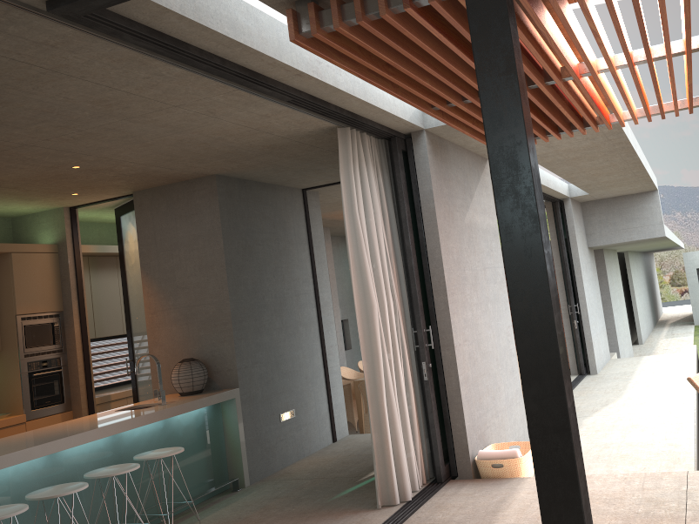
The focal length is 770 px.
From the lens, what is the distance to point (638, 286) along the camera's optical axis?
85.1ft

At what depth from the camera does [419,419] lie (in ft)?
21.4

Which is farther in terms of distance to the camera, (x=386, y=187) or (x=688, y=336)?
(x=688, y=336)

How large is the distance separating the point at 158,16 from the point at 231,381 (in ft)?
14.8

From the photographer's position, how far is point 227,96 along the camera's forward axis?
4.88 metres

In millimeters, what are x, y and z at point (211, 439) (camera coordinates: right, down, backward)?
(-1252, 1604, -7154)

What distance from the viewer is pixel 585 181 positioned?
1186 centimetres

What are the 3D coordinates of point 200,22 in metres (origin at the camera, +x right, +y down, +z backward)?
(-0.70, -1.14, -3.63)

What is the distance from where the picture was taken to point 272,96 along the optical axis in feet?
15.9

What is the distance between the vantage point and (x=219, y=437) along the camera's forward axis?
7.27 meters

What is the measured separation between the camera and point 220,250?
7.45m

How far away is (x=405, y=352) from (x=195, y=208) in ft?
8.60

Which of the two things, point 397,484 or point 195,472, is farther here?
point 195,472

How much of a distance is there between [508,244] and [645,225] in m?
13.7

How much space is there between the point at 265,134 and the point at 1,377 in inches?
153

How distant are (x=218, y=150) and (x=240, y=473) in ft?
9.86

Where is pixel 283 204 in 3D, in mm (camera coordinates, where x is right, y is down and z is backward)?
(-736, -650, -8616)

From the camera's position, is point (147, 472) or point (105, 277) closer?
point (147, 472)

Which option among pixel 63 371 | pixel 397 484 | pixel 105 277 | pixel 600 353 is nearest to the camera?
pixel 397 484

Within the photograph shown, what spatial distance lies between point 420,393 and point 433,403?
20cm

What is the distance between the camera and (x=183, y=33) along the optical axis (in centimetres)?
373

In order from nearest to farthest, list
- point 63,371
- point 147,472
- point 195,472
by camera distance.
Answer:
point 147,472 < point 195,472 < point 63,371

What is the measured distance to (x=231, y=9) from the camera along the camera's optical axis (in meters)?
3.90
